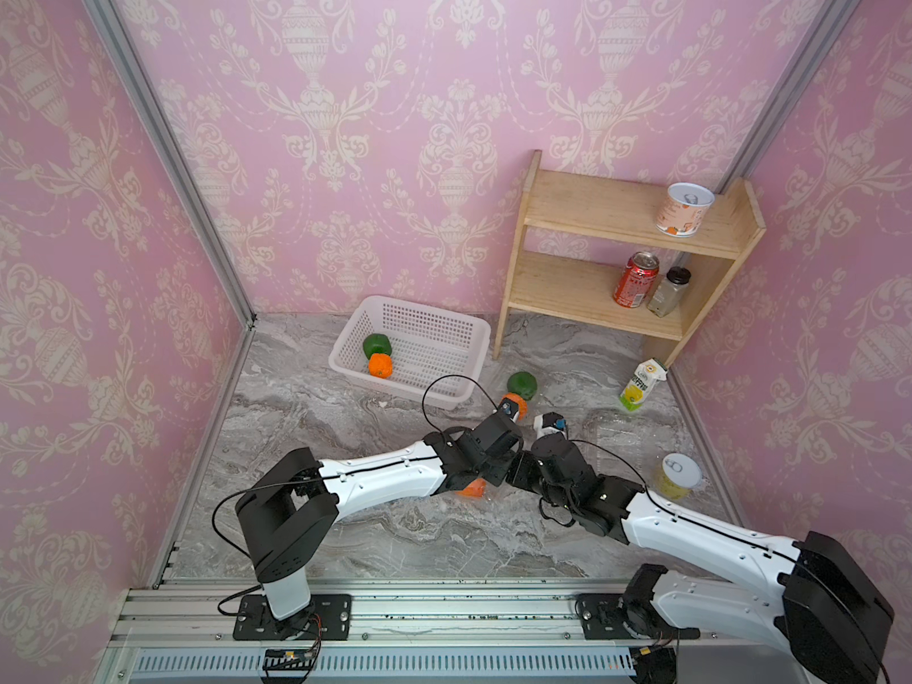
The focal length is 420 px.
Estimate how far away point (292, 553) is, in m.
0.451
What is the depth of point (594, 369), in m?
1.111
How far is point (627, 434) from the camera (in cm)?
98.7
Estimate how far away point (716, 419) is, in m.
1.011
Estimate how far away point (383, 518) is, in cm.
86.8
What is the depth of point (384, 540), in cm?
84.3
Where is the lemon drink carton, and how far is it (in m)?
(636, 389), 0.974 m
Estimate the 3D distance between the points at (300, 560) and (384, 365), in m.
0.609
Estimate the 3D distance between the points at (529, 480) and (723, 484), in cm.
54.7
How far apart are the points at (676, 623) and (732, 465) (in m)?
0.493
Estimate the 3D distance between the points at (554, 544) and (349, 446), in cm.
48.1
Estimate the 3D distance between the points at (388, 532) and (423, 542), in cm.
7.4
